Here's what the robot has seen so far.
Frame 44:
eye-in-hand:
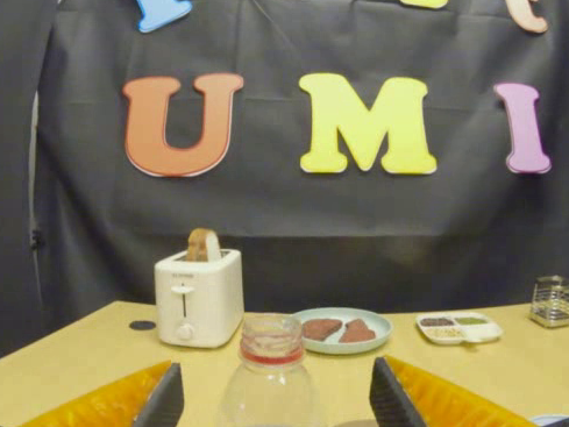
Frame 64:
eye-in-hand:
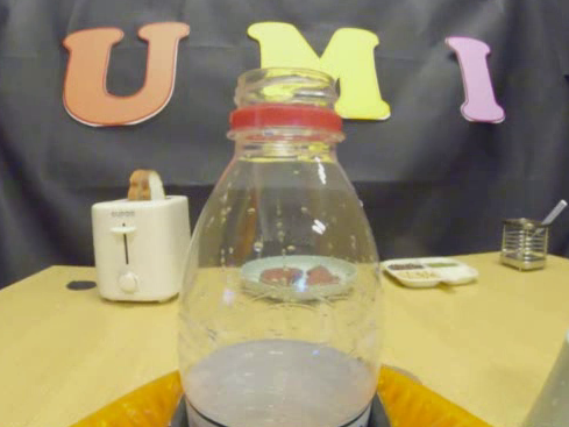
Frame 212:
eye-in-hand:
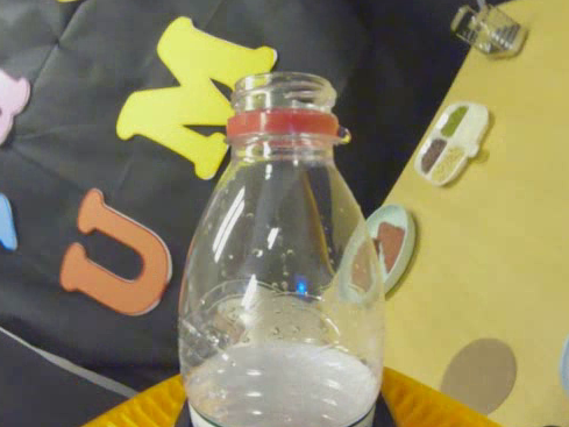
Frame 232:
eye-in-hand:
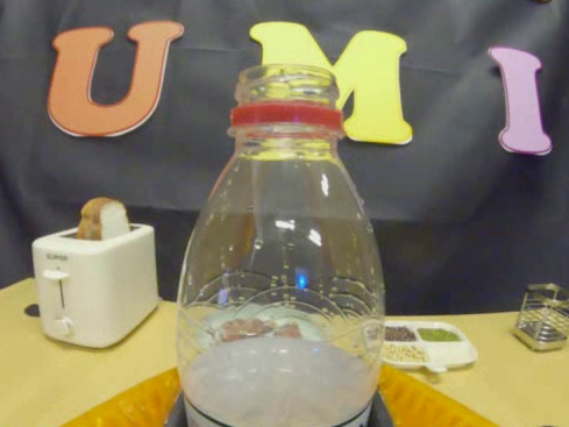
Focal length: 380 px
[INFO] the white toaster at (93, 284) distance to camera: 431 mm
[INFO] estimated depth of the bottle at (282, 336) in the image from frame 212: 90 mm
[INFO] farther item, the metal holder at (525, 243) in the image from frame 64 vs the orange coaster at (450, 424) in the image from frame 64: the metal holder
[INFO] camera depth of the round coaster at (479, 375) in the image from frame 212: 306 mm
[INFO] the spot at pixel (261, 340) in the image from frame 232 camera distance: 90 mm
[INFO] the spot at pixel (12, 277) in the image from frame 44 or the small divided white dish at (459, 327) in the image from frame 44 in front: the small divided white dish at (459, 327) in the image from frame 44
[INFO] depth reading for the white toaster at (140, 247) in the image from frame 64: 497 mm
